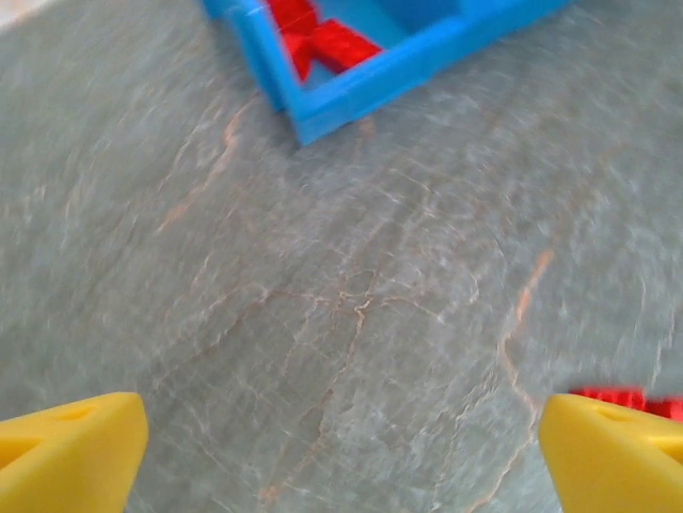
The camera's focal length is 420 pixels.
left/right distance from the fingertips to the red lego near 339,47 0.3 cm left.
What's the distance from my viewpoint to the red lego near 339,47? 34.4 cm.
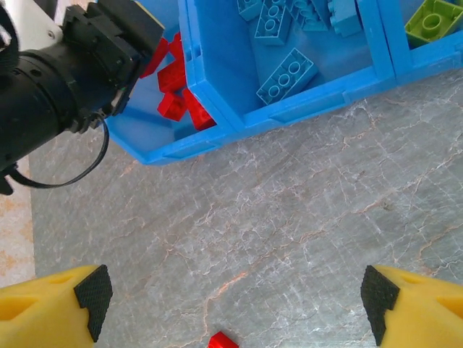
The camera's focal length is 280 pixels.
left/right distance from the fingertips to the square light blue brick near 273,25 4.6 cm right.
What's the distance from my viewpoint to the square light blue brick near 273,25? 33.0 cm.
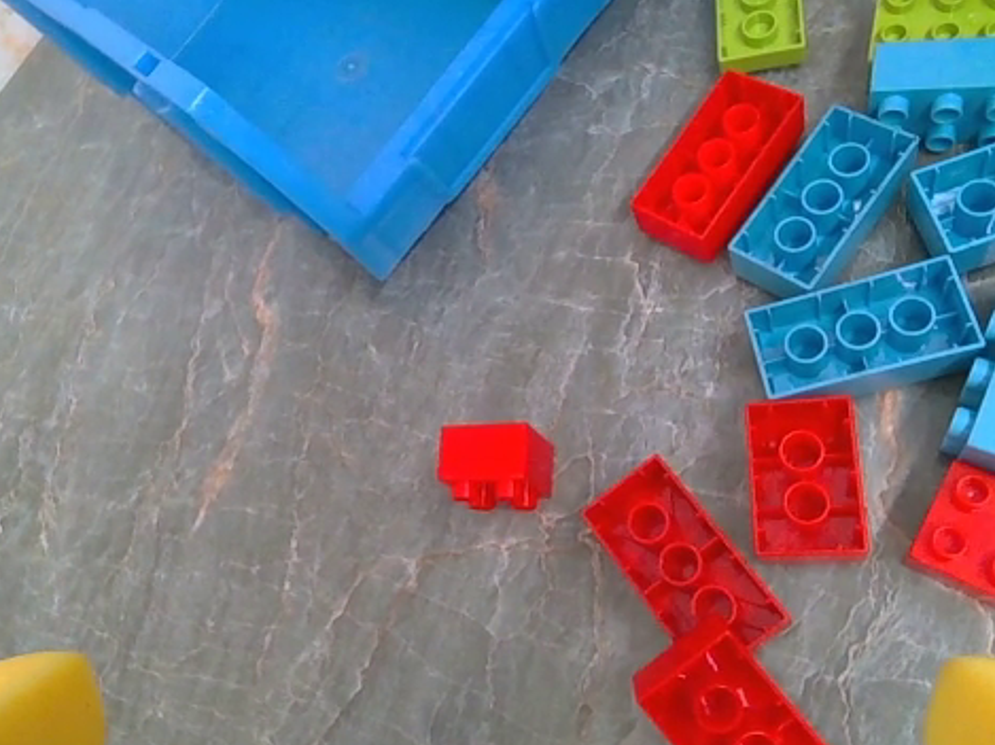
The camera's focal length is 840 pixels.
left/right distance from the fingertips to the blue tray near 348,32 8.2 cm left.
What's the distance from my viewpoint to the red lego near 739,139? 29.8 cm.
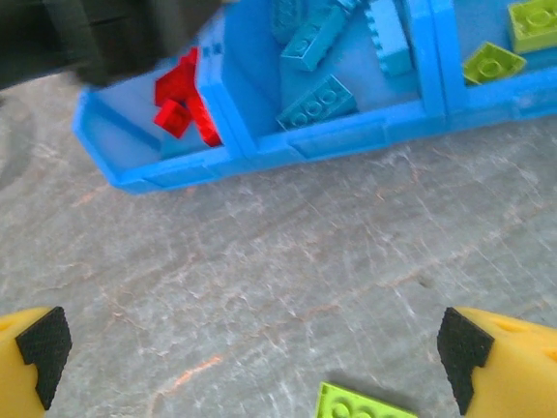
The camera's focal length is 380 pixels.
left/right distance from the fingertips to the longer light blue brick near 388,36 11.4 cm right.
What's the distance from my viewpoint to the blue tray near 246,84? 31.4 cm.
